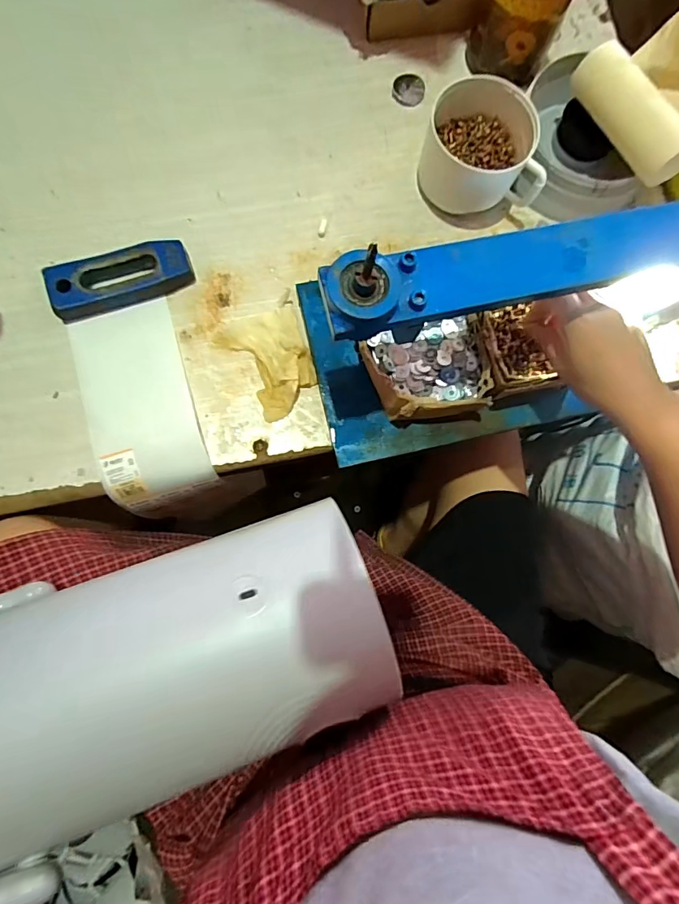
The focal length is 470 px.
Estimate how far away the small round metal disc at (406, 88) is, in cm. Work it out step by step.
Opposite edges: (408, 73), (408, 107)
True size ≈ 4.1 cm
Size in pixels = 107 − 73 = 34 px
Depth = focal length × true size / size in pixels = 470 × 4.1 / 34 = 56.7 cm
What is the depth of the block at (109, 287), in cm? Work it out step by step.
Opposite edges: (48, 298), (191, 262)
True size ≈ 15.1 cm
Size in pixels = √((191 − 48)² + (298 − 262)²) = 147 px
Depth = focal length × true size / size in pixels = 470 × 15.1 / 147 = 48.3 cm
